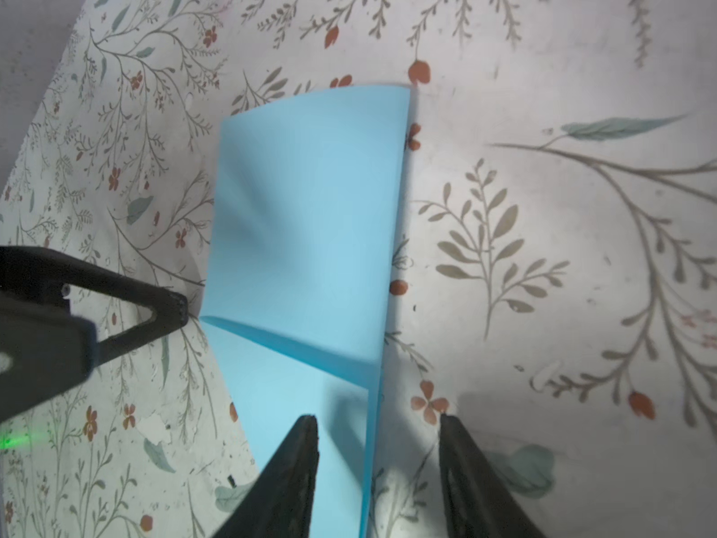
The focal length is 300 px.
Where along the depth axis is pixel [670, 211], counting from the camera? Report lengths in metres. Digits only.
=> 0.075
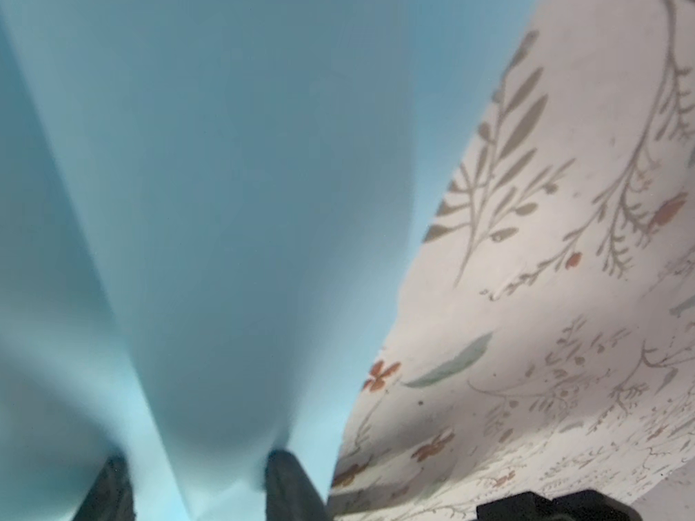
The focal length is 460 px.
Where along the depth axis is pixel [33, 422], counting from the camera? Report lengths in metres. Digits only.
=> 0.067
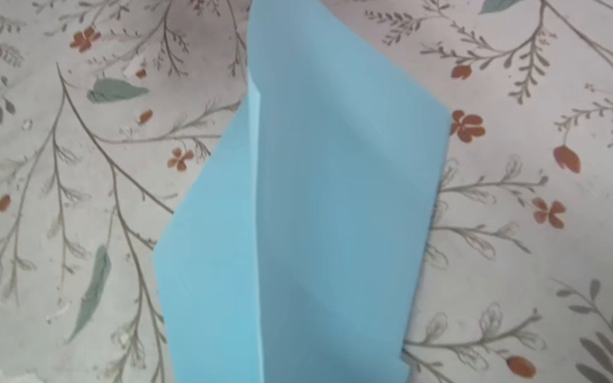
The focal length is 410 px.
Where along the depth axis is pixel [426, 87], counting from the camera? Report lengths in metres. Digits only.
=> 0.195
